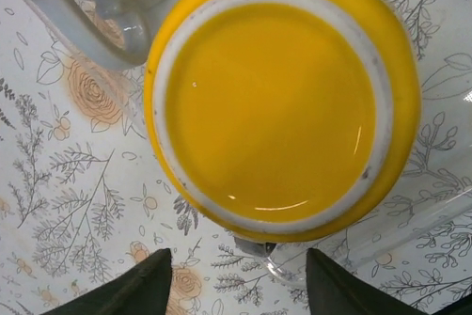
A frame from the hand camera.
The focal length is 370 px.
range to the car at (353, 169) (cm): car not found
distance from fingertips to the inverted yellow mug at (270, 104) (cm): 6.8
